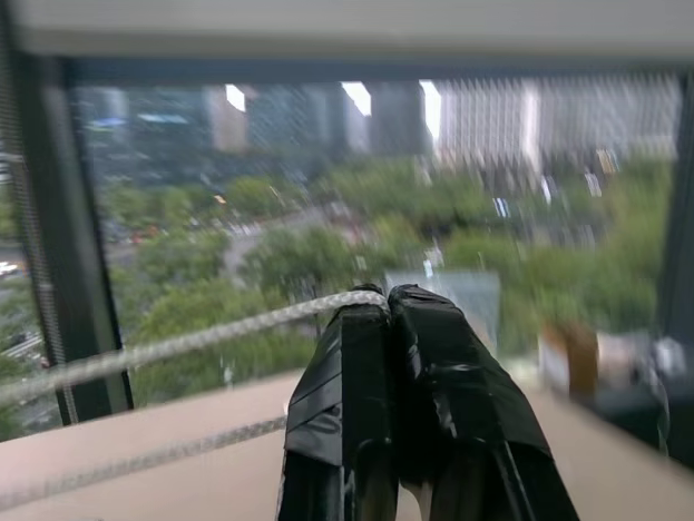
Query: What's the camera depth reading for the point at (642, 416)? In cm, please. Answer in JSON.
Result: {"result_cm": 85.9}
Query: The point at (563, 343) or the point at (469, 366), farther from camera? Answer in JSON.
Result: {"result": "point at (563, 343)"}
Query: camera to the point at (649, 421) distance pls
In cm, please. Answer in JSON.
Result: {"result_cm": 86.4}
